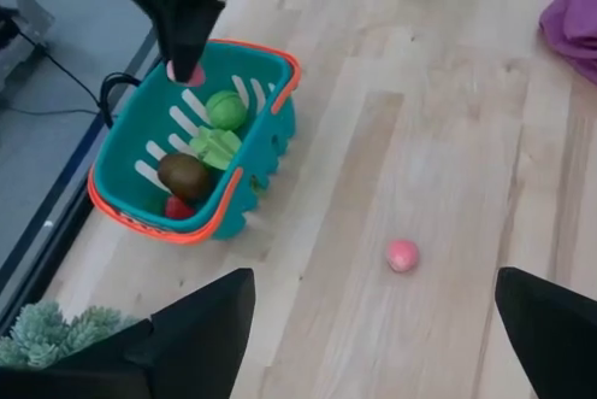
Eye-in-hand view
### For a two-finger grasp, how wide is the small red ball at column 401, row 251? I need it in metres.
0.031 m.

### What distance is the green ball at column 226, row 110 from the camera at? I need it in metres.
0.473 m.

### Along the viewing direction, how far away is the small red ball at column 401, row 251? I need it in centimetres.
38.3 cm.

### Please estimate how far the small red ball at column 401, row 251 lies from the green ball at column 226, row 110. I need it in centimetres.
27.3 cm.

